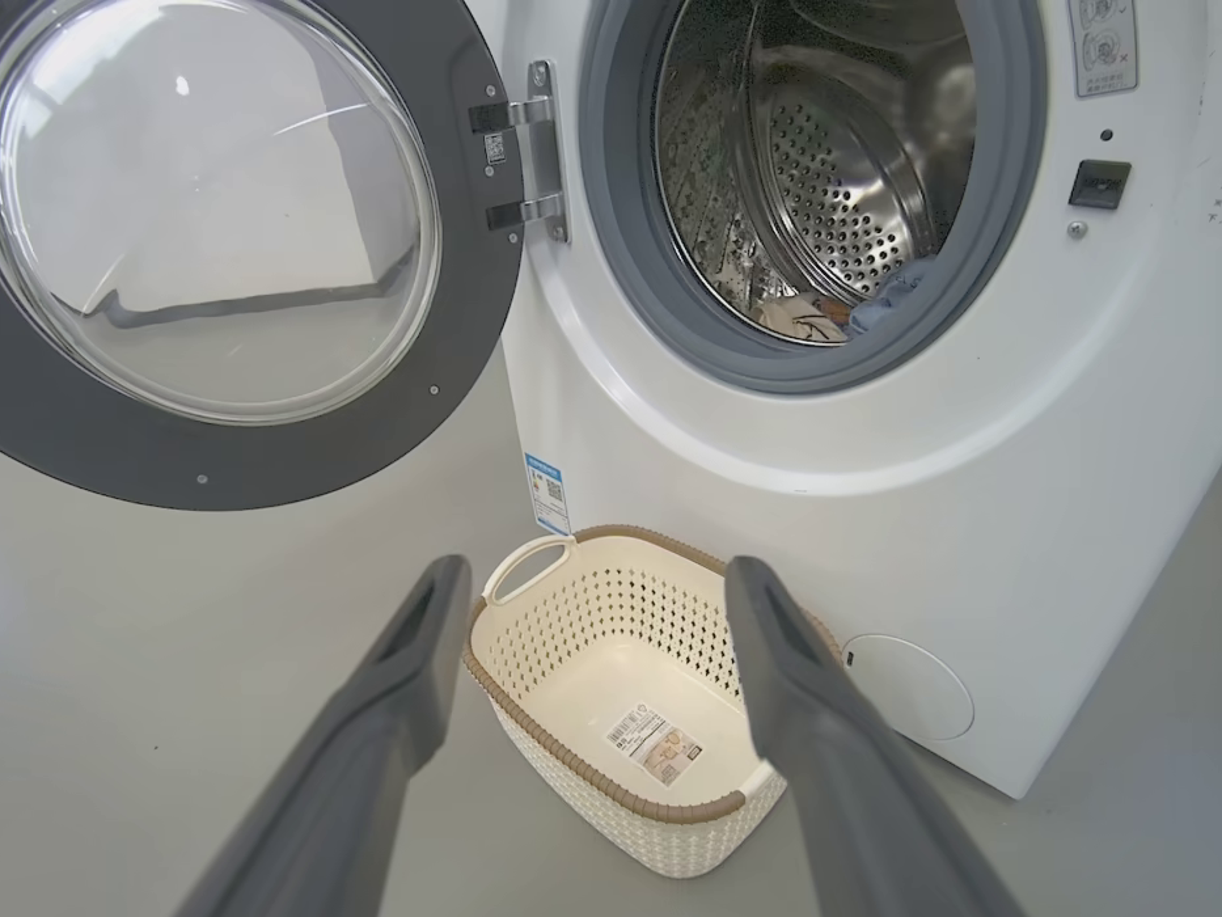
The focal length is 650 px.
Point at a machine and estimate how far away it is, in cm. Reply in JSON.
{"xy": [237, 187], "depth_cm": 38.5}
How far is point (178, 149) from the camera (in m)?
0.366
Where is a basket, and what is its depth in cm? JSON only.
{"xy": [597, 656], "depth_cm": 64.2}
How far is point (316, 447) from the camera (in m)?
0.519
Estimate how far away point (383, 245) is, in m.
0.454
